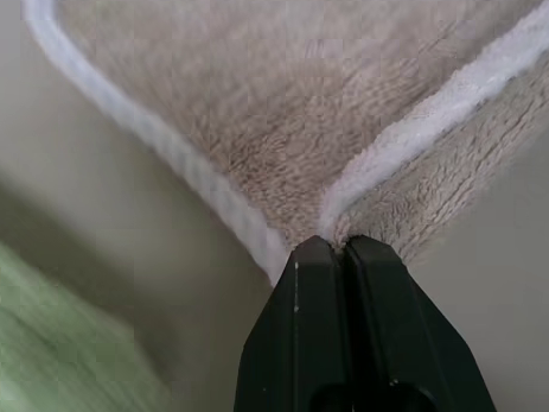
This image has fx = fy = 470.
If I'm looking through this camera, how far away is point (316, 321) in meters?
0.065
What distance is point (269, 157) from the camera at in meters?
0.125
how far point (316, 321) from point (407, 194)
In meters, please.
0.041
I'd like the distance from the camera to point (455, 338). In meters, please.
0.064
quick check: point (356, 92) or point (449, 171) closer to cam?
point (449, 171)
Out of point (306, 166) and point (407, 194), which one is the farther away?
point (306, 166)
